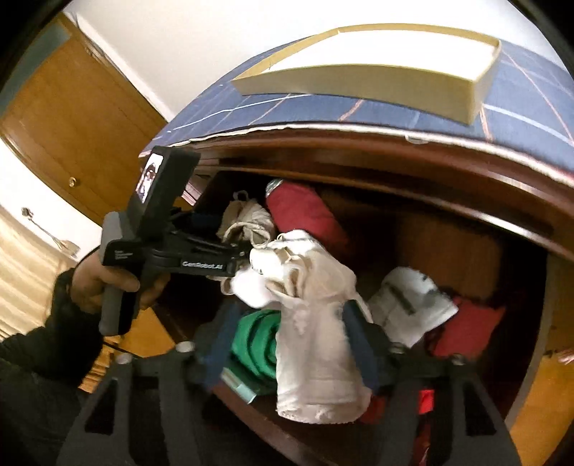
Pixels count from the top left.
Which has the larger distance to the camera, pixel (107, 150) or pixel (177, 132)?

Pixel (107, 150)

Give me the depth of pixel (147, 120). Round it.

116 centimetres

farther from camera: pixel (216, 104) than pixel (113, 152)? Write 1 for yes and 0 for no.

0

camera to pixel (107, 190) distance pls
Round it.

113 centimetres

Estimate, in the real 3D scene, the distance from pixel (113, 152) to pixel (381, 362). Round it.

170 centimetres

